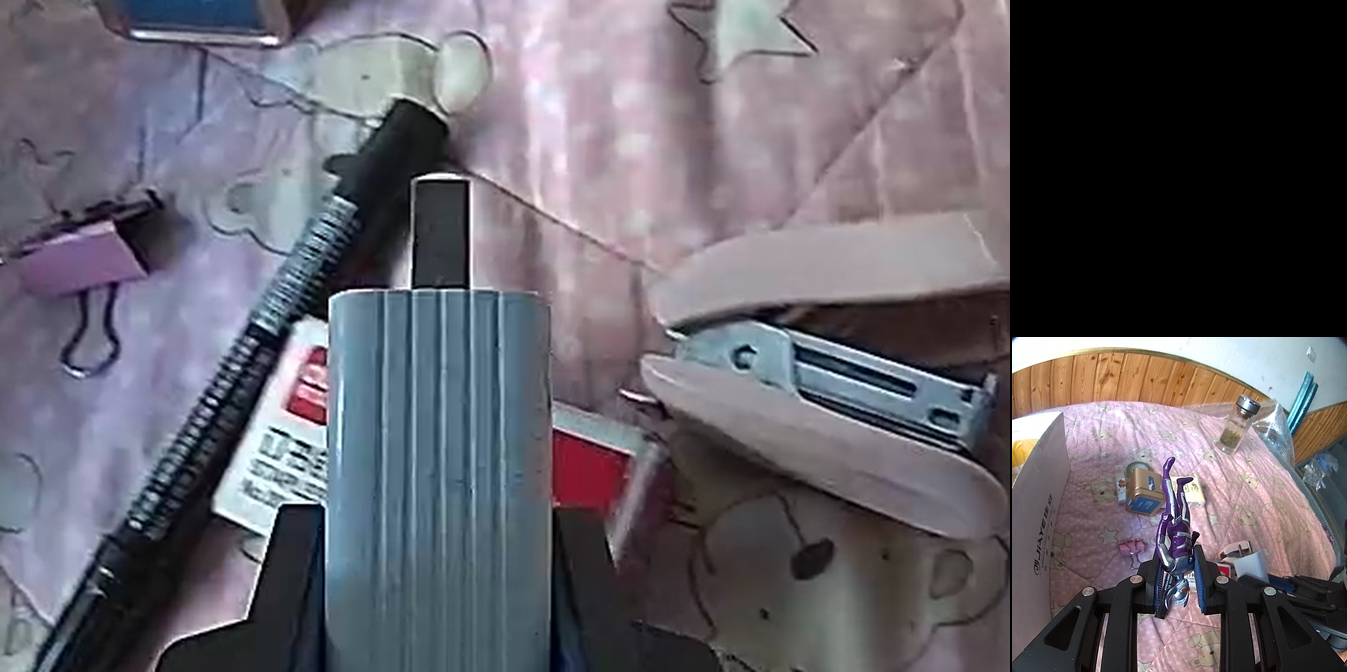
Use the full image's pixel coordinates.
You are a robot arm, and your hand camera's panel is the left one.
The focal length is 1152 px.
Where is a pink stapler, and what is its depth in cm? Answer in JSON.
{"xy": [845, 377], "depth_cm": 15.6}
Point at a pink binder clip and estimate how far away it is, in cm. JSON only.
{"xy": [86, 257], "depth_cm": 24.0}
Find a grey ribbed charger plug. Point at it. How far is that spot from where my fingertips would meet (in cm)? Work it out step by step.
Where the fingertips would meet: pixel (441, 559), depth: about 12.9 cm
Grey ribbed charger plug: pixel (435, 490), depth: about 10.4 cm
Ahead = object depth - fingertip depth = 10.4 - 12.9 = -2.5 cm
Right of the fingertips: about -0.1 cm
Down from the fingertips: about -1.4 cm
Straight-line distance = sqrt(ahead^2 + right^2 + down^2) = sqrt((-2.5)^2 + (-0.1)^2 + (-1.4)^2) = 2.9 cm
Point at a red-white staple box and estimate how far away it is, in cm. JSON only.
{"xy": [292, 453], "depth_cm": 18.8}
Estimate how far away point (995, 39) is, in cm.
18.8
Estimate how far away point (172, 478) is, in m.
0.203
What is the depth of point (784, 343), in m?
0.162
